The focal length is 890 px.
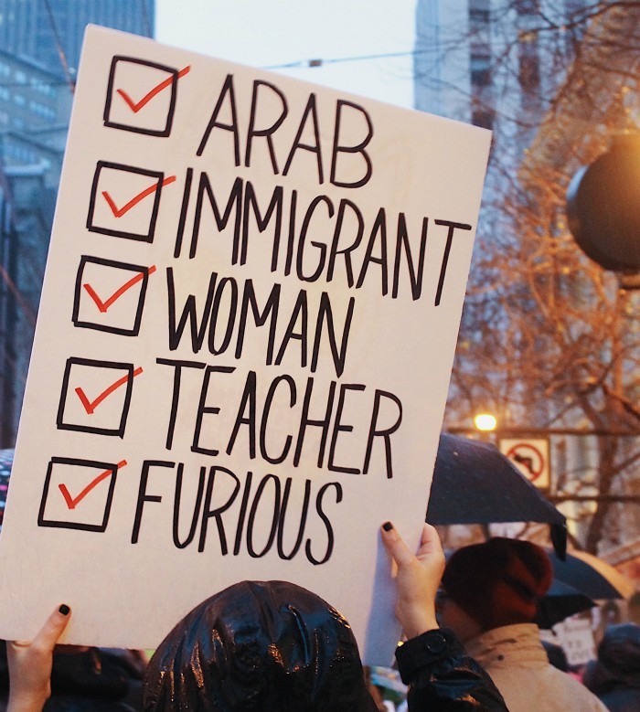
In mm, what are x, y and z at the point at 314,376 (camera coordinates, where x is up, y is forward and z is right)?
(-39, 1718, -11)

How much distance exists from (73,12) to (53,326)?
33965 millimetres

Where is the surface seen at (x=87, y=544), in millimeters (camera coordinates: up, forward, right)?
(-332, 1574, -410)

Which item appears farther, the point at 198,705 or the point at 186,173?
the point at 186,173

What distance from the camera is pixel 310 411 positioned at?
1711 mm

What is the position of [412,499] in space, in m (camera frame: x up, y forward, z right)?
(-0.28, 1.74, 0.18)

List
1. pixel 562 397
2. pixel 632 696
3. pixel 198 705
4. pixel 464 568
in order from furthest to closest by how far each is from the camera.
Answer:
pixel 562 397 → pixel 632 696 → pixel 464 568 → pixel 198 705

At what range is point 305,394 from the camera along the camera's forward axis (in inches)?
67.6

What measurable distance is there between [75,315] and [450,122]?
86cm

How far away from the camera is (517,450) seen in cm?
999

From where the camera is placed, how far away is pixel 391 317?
1778mm

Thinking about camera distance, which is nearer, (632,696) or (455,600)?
(455,600)

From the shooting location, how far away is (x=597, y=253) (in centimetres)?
416

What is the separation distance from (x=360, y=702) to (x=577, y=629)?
28.5ft

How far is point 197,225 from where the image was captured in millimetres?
1685

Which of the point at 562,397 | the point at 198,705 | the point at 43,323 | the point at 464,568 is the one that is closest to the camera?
the point at 198,705

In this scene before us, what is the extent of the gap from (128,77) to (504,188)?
12151 millimetres

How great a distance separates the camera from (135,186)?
1641 millimetres

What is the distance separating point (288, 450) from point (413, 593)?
350 millimetres

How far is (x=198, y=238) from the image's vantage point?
1683 mm

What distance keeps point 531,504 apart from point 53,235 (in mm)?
1383

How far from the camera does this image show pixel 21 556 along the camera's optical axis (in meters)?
1.53
